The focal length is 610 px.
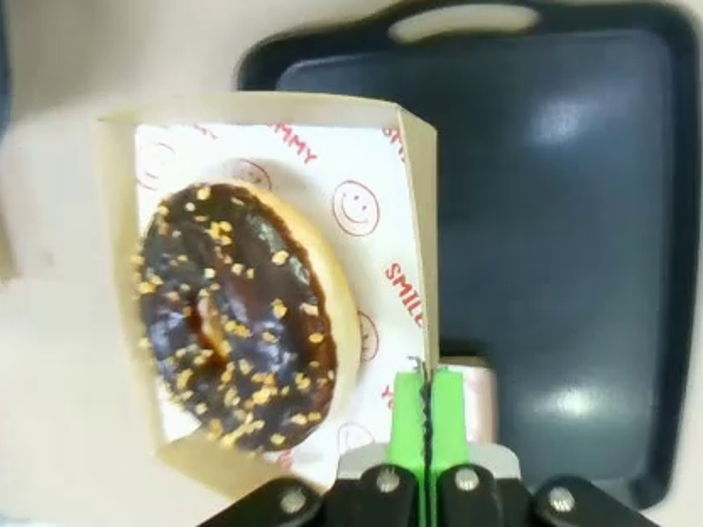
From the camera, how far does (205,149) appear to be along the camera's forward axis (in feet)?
0.610

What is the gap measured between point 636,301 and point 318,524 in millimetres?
353

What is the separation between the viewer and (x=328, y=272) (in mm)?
162

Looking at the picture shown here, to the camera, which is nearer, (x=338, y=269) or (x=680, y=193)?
(x=338, y=269)

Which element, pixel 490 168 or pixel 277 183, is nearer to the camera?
pixel 277 183

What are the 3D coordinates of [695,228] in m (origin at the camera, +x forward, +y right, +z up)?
(0.338, 0.213, 0.021)

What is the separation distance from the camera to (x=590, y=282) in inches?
15.42

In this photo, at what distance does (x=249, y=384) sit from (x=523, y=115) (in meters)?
0.257

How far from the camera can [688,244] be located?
1.141 feet

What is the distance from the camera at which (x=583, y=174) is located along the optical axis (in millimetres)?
365

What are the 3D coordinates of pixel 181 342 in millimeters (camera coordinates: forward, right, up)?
(191, -55, -25)

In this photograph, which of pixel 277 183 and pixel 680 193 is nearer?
pixel 277 183

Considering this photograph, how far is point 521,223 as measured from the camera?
386 millimetres

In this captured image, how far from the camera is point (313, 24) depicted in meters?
0.370

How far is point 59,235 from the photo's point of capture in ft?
1.573

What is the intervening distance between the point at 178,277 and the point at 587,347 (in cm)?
32.1

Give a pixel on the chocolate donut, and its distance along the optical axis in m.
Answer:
(240, 315), 0.176 m

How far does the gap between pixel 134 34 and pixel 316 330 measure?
328 millimetres
